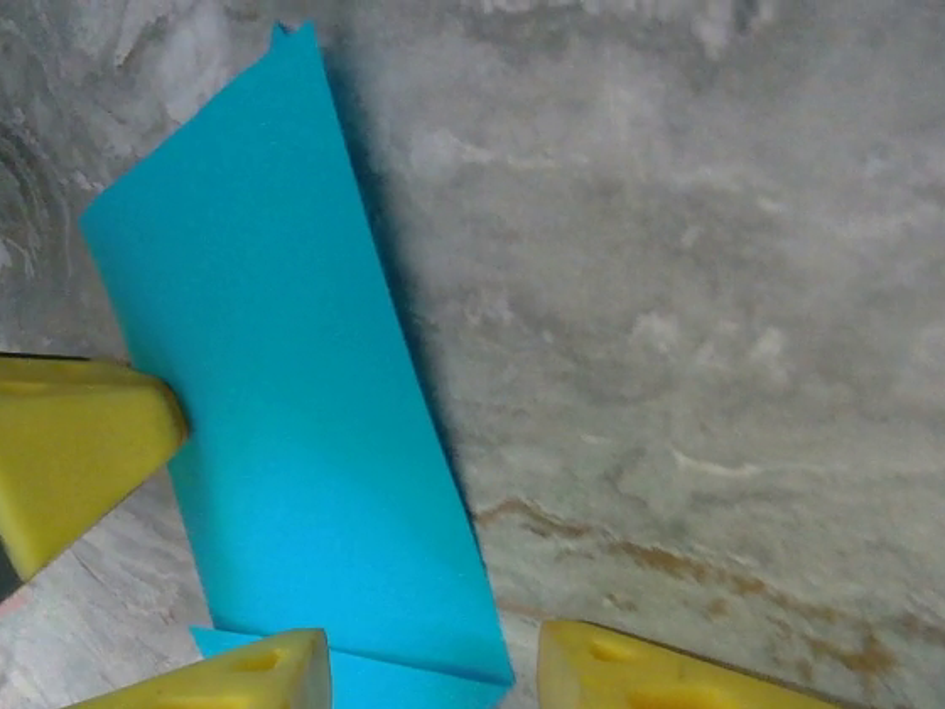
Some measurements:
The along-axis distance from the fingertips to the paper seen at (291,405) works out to 0.039 m.
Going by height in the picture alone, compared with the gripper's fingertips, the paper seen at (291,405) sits higher.
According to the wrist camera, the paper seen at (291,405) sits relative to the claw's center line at 0.021 m up.
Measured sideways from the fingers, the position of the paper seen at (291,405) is 0.026 m left.
